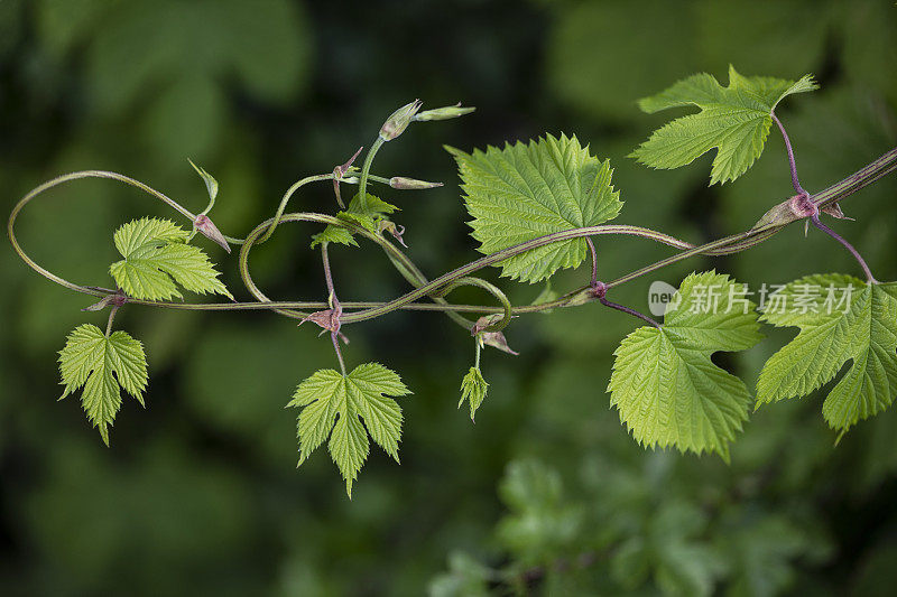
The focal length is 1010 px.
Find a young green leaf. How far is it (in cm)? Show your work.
Position in the image: (686, 370)
Edges: (659, 446), (724, 276)
Apparent size = √((724 − 659)² + (446 − 276)²) = 182 px
Physical size ≈ 4.9 cm
Depth = focal length × physical size / apparent size = 1010 × 4.9 / 182 = 27.2 cm
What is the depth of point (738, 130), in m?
0.28
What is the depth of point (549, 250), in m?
0.27
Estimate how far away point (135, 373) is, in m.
0.28
